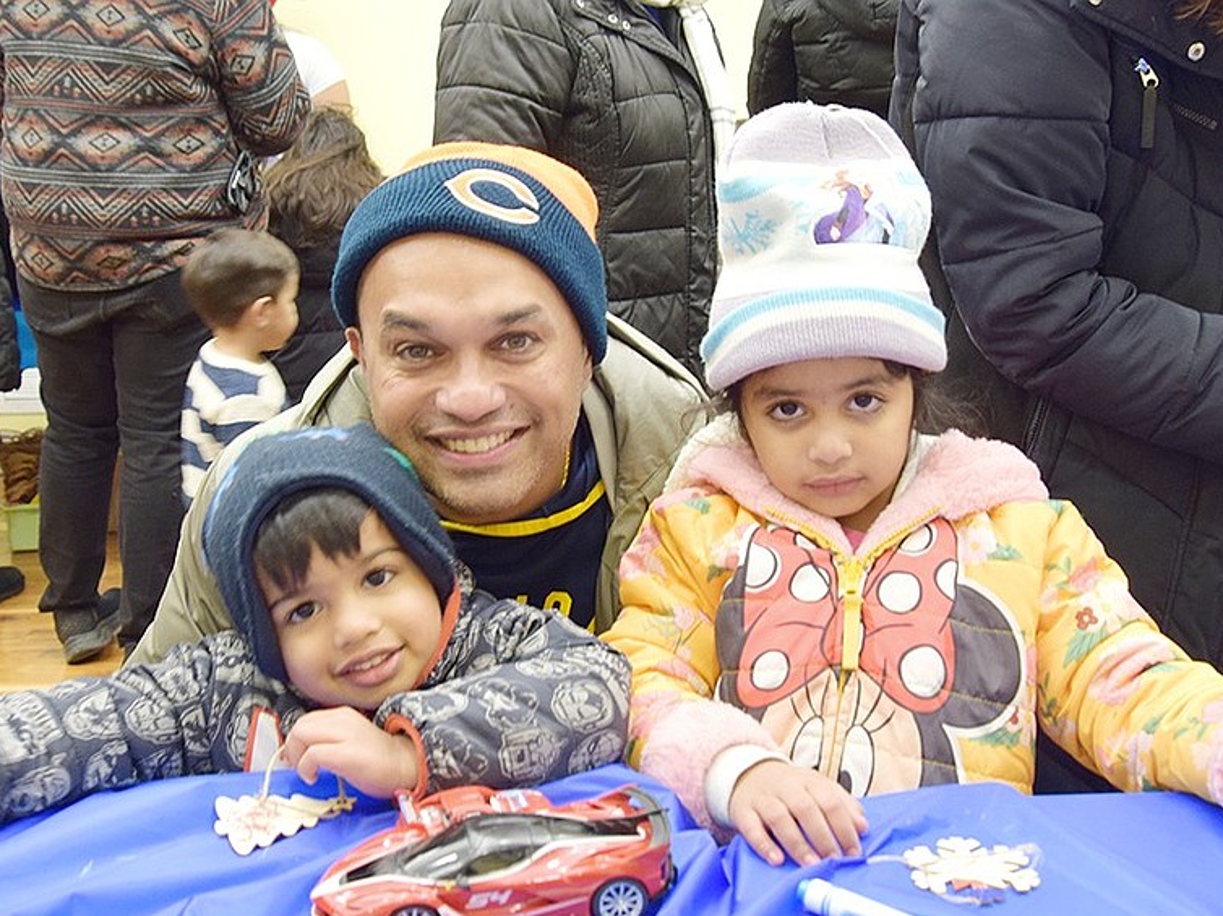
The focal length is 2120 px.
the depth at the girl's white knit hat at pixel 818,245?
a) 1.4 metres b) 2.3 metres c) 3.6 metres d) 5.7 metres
a
